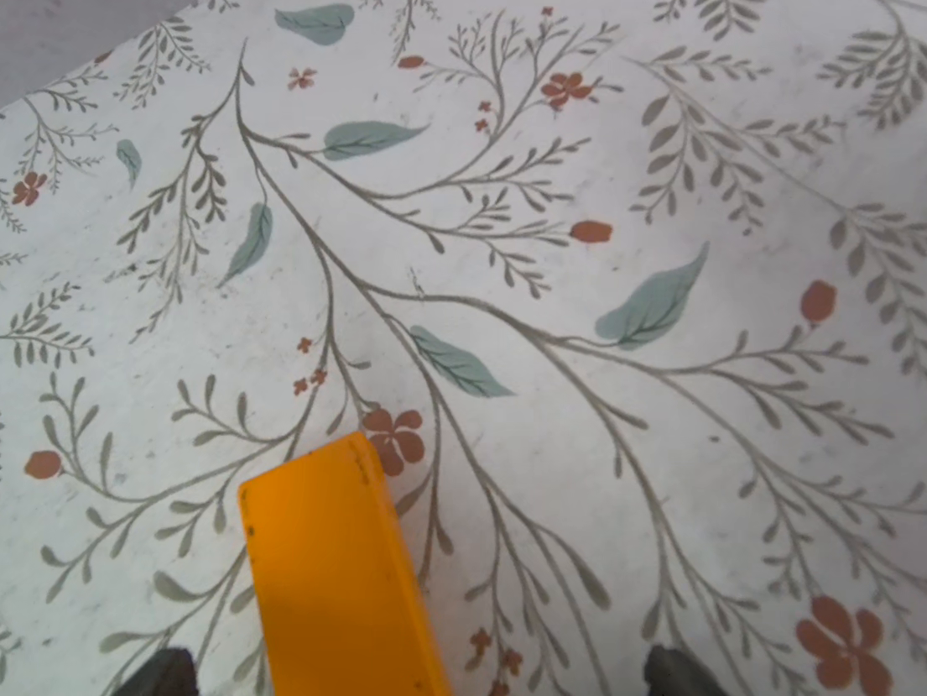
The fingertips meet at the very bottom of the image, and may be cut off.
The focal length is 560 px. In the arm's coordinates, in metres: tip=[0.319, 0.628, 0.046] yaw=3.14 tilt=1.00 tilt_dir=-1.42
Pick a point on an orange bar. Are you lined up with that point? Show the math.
Orange bar: pixel (348, 630)
Spot straight below the gripper: (415, 683)
Offset right in the picture ≈ -0.012 m
Offset up in the picture ≈ 0.008 m
Picture right, in the arm's axes = (cos(yaw), sin(yaw)) = (cos(3.14), sin(3.14)) = (-1.000, 0.002)
Picture up, in the arm's axes = (-sin(yaw), cos(yaw)) = (-0.002, -1.000)
Move = offset right * picture right + offset up * picture up = -0.012 * (-1.000, 0.002) + 0.008 * (-0.002, -1.000) = (0.012, -0.008) m
Goal = tip + move = (0.319, 0.628) + (0.012, -0.008) = (0.331, 0.620) m
Length of the move = sqrt(0.012^2 + (-0.008)^2) = 0.014 m
Lined up (within 0.02 m)? 0.014 < 0.02, so yes
